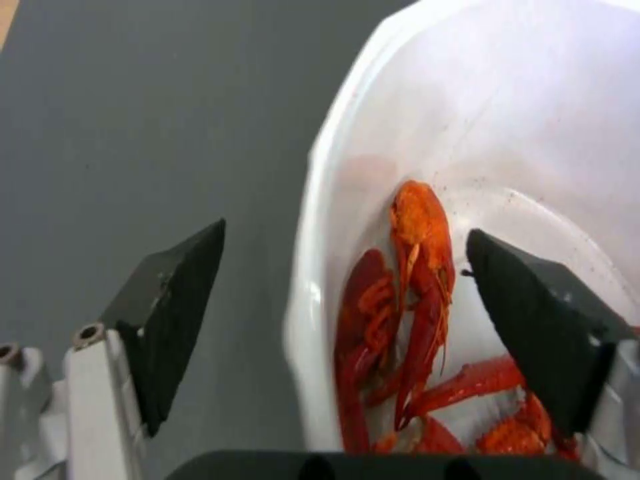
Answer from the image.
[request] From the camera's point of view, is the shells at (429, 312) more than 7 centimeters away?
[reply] Yes.
